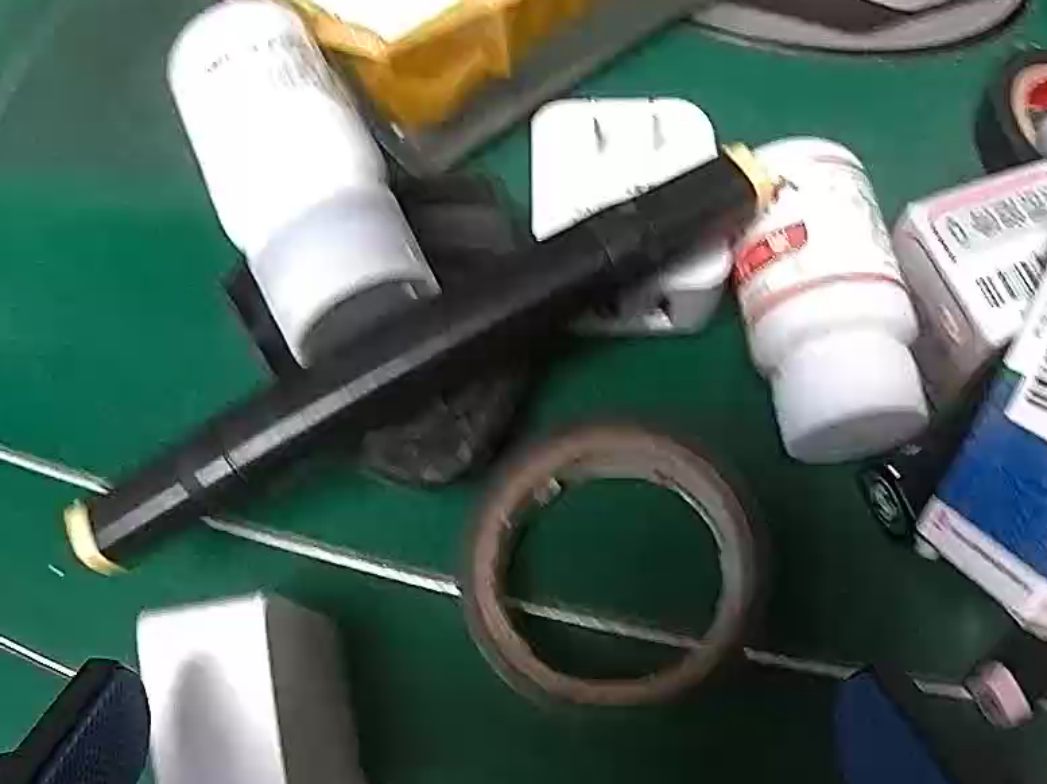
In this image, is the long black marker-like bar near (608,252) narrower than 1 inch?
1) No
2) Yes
2
